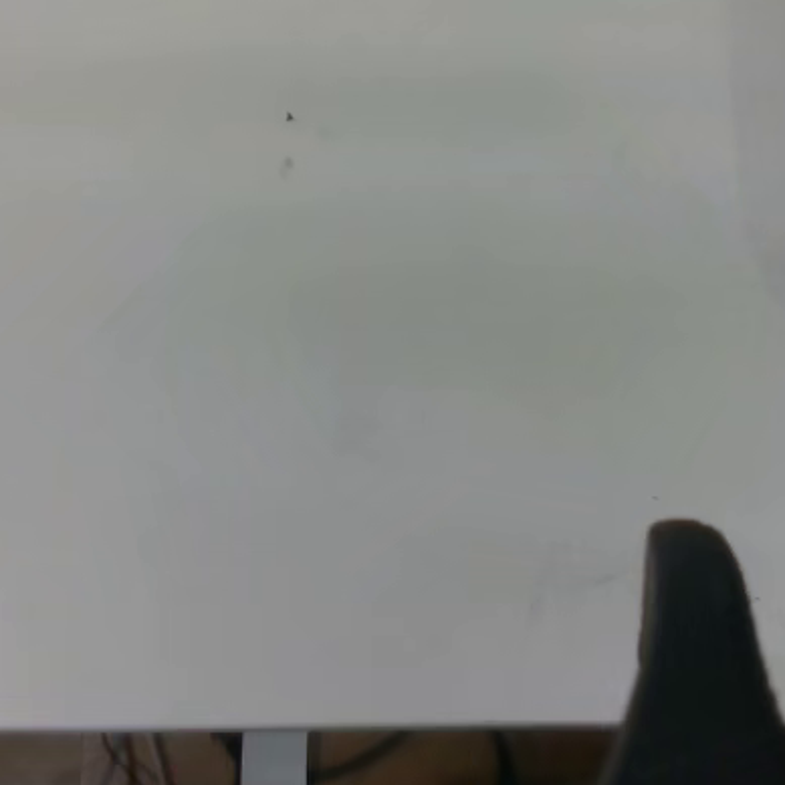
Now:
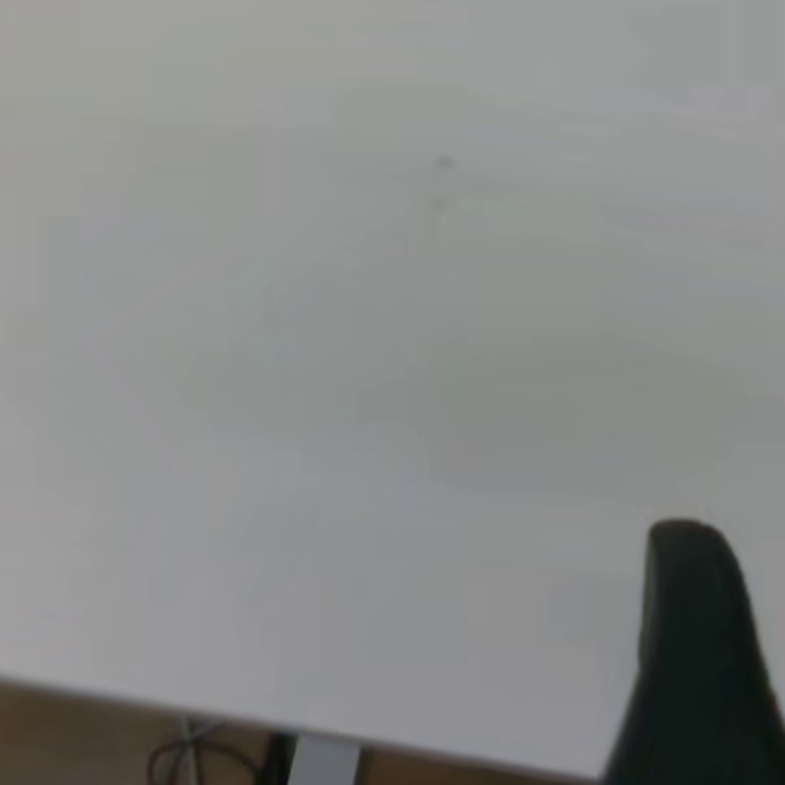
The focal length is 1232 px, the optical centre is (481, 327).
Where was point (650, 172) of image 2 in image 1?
[500, 99]
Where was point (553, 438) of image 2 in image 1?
[437, 391]
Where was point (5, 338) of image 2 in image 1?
out of view
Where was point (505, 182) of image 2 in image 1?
[353, 130]
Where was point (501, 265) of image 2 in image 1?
[360, 218]
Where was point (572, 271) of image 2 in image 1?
[433, 215]
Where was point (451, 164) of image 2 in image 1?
[293, 118]
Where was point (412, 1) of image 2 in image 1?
out of view
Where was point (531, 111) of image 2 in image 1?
[370, 51]
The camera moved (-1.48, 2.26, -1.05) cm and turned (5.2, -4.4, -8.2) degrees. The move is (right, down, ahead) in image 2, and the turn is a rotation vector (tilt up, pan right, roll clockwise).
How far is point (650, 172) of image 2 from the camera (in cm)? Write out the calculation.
Match in image 1: (500, 99)
Lens distortion: small
With the camera's turn undone = (500, 99) rotated by (-5.2, 4.4, 8.2) degrees = (618, 224)
Parallax in y = 224 − 172 = 52 px
Pixels from centre = 224 − 327 = -103 px
Depth = (focal length × move down − pixels from centre × move ahead) / parallax = (1232 × 2.26 − (-103) × (-1.05)) / 52 = (2784.32 − 108.15) / 52 = 2676.17 / 52 = 51.5 cm
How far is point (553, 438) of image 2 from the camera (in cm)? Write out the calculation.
Match in image 1: (437, 391)
Lens distortion: small
With the camera's turn undone = (437, 391) rotated by (-5.2, 4.4, 8.2) degrees = (515, 503)
Parallax in y = 503 − 438 = 65 px
Pixels from centre = 503 − 327 = 176 px
Depth = (focal length × move down − pixels from centre × move ahead) / parallax = (1232 × 2.26 − 176 × (-1.05)) / 65 = (2784.32 − (-184.8)) / 65 = 2969.12 / 65 = 45.7 cm
